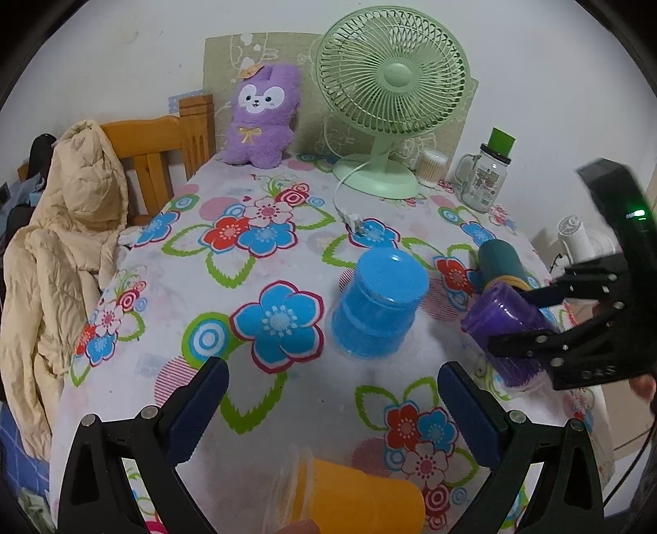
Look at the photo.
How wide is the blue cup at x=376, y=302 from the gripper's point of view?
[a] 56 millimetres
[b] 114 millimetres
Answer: [a] 56 millimetres
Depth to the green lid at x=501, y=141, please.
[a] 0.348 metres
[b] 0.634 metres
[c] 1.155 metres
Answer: [a] 0.348 metres
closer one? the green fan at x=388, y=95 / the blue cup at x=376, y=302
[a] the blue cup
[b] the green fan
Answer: [a] the blue cup
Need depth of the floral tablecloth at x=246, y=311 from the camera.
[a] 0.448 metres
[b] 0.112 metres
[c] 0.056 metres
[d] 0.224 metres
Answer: [d] 0.224 metres
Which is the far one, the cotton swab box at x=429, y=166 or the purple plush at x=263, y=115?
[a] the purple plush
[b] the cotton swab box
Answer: [b] the cotton swab box
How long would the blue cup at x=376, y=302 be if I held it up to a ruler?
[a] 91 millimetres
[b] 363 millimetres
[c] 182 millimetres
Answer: [a] 91 millimetres
